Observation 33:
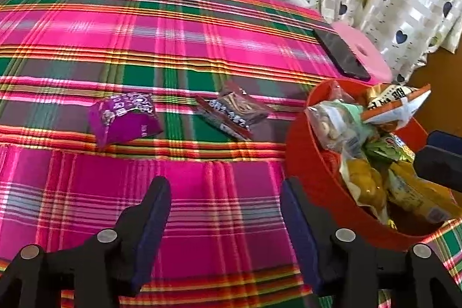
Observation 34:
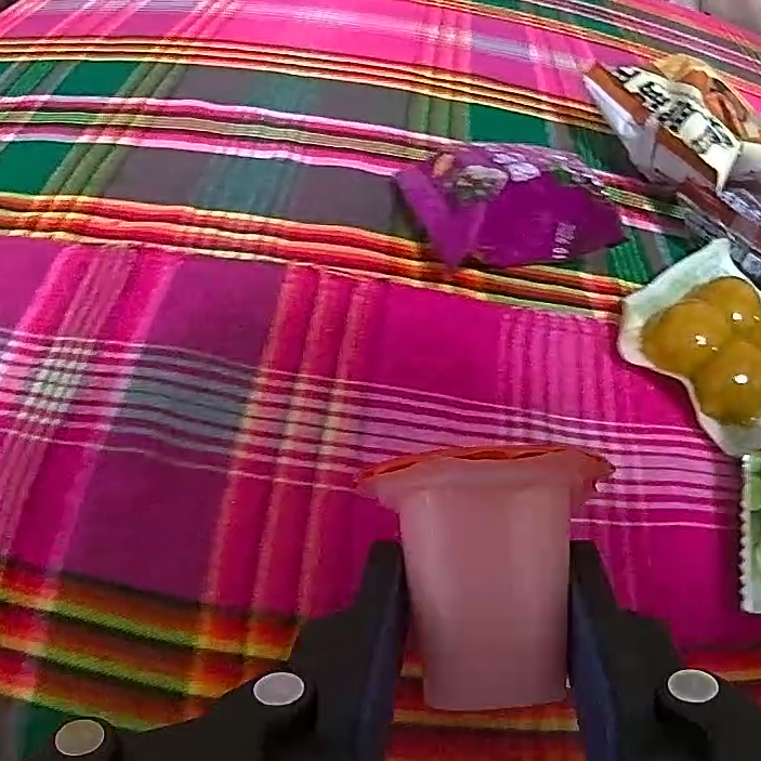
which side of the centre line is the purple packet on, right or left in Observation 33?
Left
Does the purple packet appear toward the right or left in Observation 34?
Right
